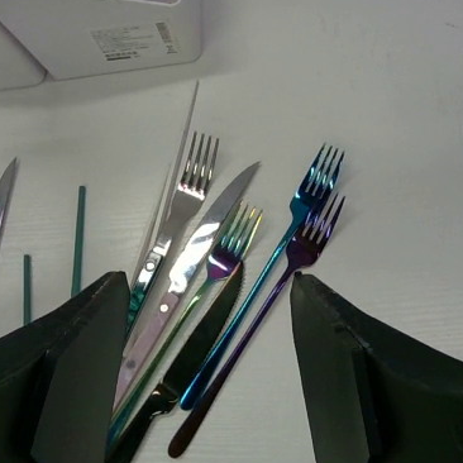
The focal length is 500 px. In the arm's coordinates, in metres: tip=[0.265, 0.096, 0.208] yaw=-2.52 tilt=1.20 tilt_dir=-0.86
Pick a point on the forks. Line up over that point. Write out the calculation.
Forks: at (319, 181)
Going straight down, the gripper lands at: (276, 342)
Offset right in the picture ≈ 0.036 m
Offset up in the picture ≈ 0.114 m
Picture right, in the arm's axes = (cos(yaw), sin(yaw)) = (cos(-2.52), sin(-2.52)) = (-0.813, -0.582)
Picture up, in the arm's axes = (-sin(yaw), cos(yaw)) = (0.582, -0.813)
Move = offset right × picture right + offset up × picture up = 0.036 × (-0.813, -0.582) + 0.114 × (0.582, -0.813) = (0.037, -0.114) m
New position = tip + move = (0.265, 0.096) + (0.037, -0.114) = (0.302, -0.018) m
Distance to move = √(0.037² + (-0.114)²) = 0.120 m
Already lined up (within 0.02 m)? 0.120 ≥ 0.02, so no
